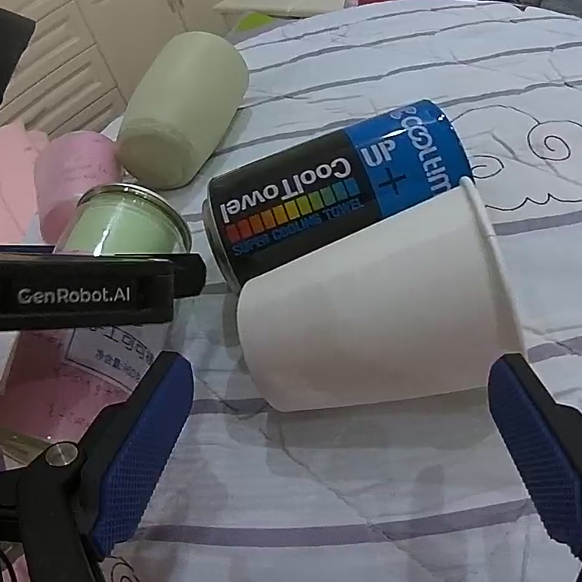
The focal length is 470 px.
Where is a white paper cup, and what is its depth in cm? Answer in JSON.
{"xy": [403, 309], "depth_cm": 13.2}
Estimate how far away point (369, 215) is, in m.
0.19
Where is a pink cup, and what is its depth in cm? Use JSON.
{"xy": [75, 162], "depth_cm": 26.1}
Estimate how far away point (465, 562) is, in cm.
12.1
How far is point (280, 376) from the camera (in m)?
0.15
